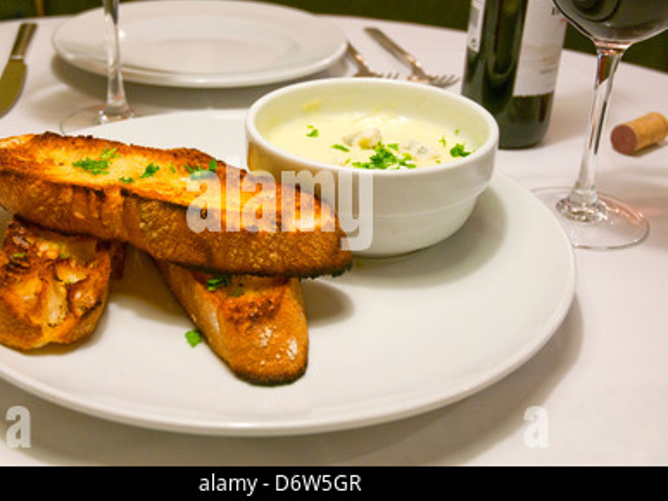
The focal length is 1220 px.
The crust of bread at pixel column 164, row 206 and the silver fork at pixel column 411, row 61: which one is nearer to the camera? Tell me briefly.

Closer: the crust of bread

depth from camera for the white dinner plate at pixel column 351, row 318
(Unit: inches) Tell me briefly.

Looks like 22.2 inches.

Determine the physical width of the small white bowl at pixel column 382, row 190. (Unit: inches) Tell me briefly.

4.8 inches, roughly.

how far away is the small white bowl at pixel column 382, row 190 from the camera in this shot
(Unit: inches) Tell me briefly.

Roughly 23.3 inches from the viewpoint.

